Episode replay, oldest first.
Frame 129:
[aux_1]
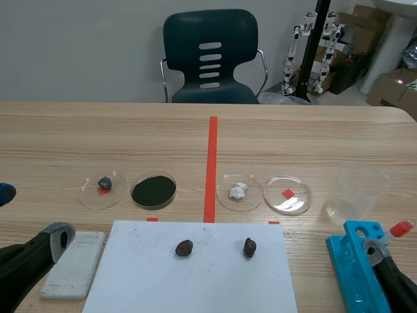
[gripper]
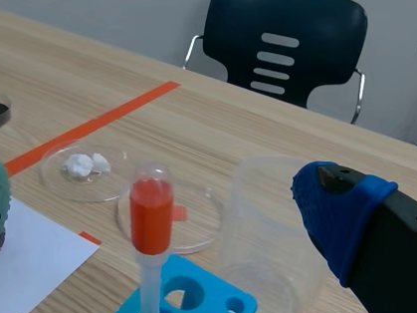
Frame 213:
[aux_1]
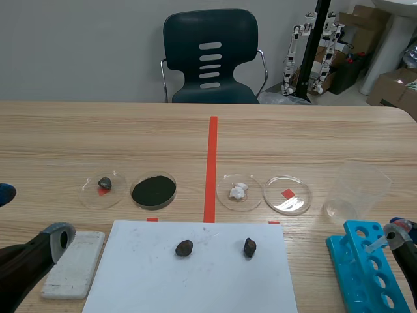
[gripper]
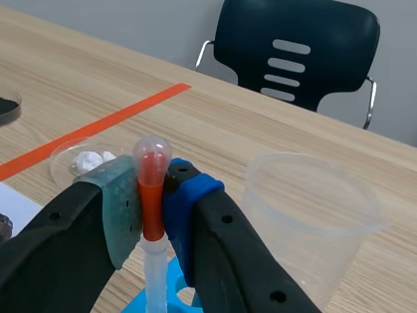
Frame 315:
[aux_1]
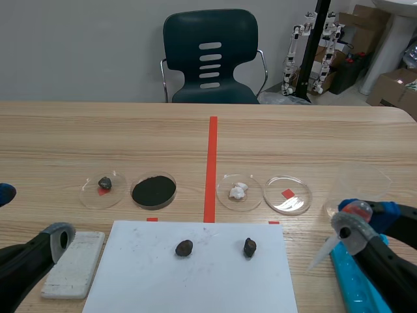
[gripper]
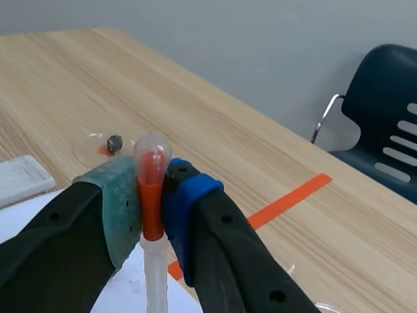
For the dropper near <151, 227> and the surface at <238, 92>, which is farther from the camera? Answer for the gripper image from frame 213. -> surface at <238, 92>
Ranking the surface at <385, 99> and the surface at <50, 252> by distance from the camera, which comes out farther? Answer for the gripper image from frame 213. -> surface at <385, 99>
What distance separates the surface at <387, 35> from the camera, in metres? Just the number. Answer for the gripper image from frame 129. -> 1.314
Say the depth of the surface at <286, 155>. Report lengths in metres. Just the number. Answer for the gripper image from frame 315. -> 0.637
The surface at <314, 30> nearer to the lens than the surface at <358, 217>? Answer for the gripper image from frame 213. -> No.
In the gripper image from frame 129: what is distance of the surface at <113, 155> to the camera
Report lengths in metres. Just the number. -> 0.394
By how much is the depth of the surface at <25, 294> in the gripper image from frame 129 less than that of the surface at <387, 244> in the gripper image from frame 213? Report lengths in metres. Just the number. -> 0.103
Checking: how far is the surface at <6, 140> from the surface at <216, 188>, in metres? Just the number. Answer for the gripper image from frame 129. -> 0.218
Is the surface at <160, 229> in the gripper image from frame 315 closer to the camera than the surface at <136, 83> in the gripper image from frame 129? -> Yes.
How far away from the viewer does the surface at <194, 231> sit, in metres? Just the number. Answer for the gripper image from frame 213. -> 0.099
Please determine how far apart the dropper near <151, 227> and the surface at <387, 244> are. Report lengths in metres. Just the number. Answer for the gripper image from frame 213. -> 0.289
